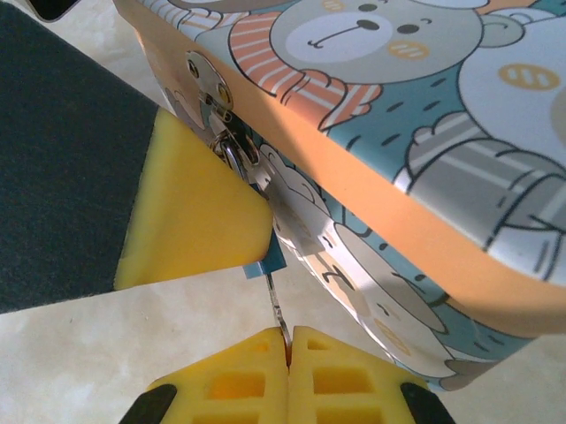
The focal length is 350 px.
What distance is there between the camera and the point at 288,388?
0.063 metres

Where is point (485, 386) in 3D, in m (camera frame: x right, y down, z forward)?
(0.069, 0.058, 0.117)

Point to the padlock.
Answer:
[265, 264]

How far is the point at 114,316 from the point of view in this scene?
0.542 ft

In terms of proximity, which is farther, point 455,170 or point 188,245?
point 188,245

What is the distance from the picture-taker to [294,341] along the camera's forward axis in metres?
0.081

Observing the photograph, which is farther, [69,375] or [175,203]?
[69,375]

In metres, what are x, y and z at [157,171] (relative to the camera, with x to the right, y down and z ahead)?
(-0.023, -0.008, 0.065)

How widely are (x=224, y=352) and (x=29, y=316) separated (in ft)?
0.512

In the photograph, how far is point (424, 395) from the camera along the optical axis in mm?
60

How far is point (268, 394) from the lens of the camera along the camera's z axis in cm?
6.1

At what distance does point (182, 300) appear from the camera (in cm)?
16.0

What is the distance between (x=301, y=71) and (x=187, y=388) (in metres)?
0.062

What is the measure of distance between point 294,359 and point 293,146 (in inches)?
1.74

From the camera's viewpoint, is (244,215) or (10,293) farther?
(244,215)

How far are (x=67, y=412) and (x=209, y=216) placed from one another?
0.138m

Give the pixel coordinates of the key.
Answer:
(278, 309)

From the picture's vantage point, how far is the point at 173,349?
0.151 m

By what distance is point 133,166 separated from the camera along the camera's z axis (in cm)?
6.3
